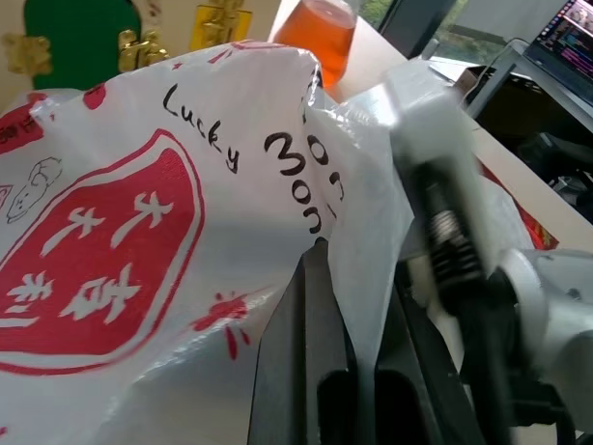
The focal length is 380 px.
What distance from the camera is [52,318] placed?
0.120m

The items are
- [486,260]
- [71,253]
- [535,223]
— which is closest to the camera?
[486,260]

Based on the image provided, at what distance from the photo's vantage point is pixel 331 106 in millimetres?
98

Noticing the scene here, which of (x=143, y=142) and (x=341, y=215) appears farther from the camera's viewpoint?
(x=143, y=142)

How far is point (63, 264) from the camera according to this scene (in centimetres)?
13.0

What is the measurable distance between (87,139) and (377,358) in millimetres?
147

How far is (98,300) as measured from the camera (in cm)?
12.0

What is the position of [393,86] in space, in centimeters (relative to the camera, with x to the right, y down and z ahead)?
(2.5, -3.6, 10.0)

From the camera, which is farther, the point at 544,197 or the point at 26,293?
the point at 544,197

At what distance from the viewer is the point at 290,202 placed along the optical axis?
105mm

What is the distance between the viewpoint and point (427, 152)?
0.096 meters

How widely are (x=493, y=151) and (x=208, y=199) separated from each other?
50.4 centimetres

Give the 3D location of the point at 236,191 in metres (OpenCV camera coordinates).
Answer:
(-0.018, -0.009, 0.115)

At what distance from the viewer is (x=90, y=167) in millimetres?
152

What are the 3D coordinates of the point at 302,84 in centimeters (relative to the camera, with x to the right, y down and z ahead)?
(0.2, -3.8, 10.6)

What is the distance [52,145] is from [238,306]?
0.120 metres

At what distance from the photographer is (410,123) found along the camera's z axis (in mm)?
92

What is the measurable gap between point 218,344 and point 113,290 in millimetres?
49

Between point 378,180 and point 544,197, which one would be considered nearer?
point 378,180

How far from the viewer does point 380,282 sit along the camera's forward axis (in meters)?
0.067

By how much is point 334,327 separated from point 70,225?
0.388ft

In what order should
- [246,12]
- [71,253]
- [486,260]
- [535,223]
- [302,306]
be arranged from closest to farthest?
[302,306] → [486,260] → [71,253] → [246,12] → [535,223]

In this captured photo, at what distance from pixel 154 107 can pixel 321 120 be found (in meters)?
0.080
